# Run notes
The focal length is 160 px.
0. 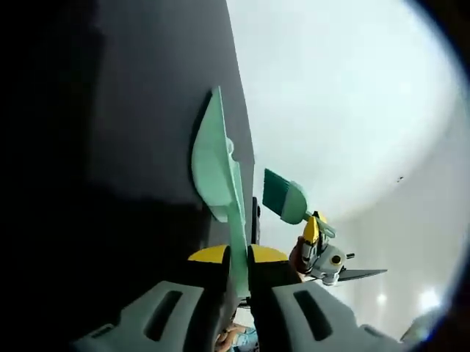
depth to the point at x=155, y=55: 3 inches
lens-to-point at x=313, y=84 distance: 19 inches
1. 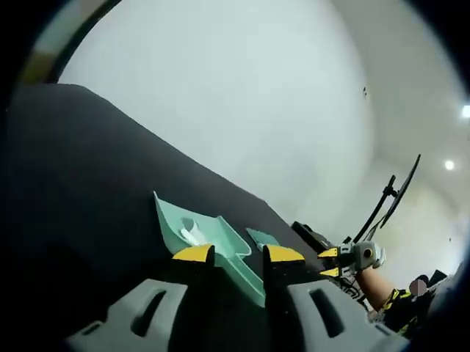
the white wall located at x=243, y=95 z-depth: 25 inches
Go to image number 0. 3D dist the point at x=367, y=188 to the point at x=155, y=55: 66 inches
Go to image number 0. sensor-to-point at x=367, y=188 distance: 44 inches
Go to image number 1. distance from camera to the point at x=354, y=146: 50 inches
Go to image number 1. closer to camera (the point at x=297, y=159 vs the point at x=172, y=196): the point at x=172, y=196
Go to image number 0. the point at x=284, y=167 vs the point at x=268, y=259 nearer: the point at x=268, y=259
